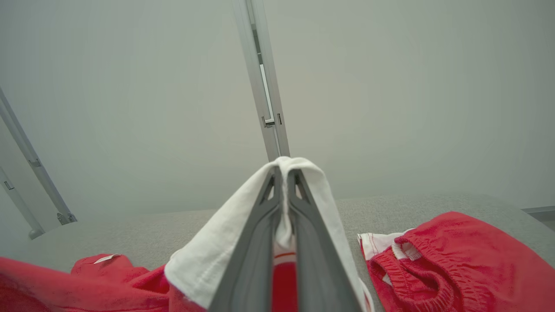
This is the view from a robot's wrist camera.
Camera-wise, the surface at [111, 143] or the surface at [111, 30], which is closer? the surface at [111, 30]
Measure the straight-line distance from the surface at [412, 277] to the surface at [402, 95]. No need to be exact. 39 cm
whats closer to the camera the surface at [391, 25] or the surface at [87, 207] the surface at [391, 25]
depth of the surface at [412, 277]
No need to be exact. 19 cm
If you measured straight from the surface at [80, 48] to the surface at [111, 30] with a ruler, what would you get? No need to be exact. 11 cm
I want to know how far the surface at [87, 207] is from the surface at [391, 25]. No need to be exact. 109 cm
